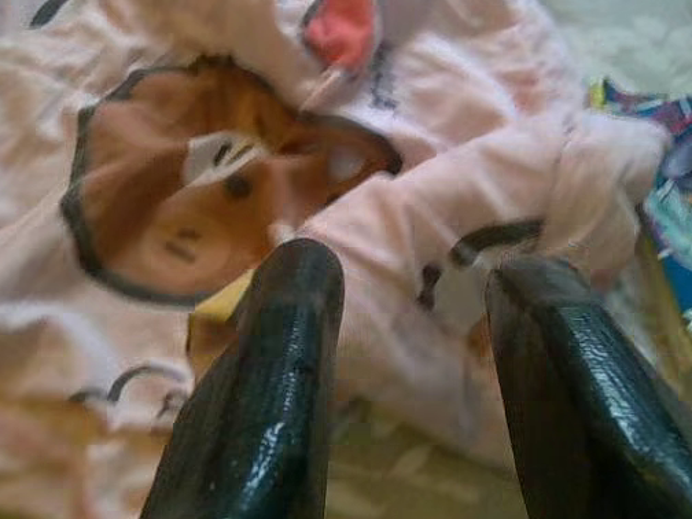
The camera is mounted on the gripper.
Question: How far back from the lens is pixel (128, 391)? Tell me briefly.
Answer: The depth is 10.3 inches.

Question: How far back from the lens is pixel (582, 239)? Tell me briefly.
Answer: The depth is 9.4 inches.

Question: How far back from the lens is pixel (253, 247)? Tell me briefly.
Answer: The depth is 12.1 inches.

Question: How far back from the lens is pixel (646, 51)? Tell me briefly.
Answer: The depth is 17.2 inches.

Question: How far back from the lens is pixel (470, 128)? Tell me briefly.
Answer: The depth is 13.9 inches.

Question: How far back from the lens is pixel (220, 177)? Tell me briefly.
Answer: The depth is 12.2 inches.

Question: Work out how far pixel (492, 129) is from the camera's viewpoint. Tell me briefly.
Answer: 13.7 inches or so.

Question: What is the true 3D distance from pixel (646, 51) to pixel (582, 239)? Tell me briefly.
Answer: Straight line: 11.5 inches.

